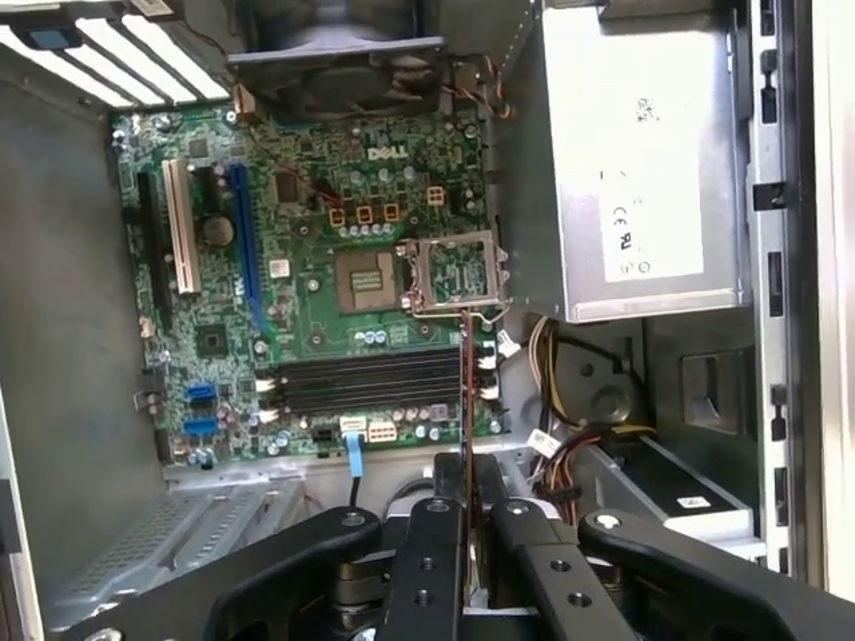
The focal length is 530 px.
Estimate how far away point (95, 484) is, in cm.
30.2
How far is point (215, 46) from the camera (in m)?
0.245
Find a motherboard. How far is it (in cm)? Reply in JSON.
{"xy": [310, 261], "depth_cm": 36.2}
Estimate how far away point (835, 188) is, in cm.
20.5
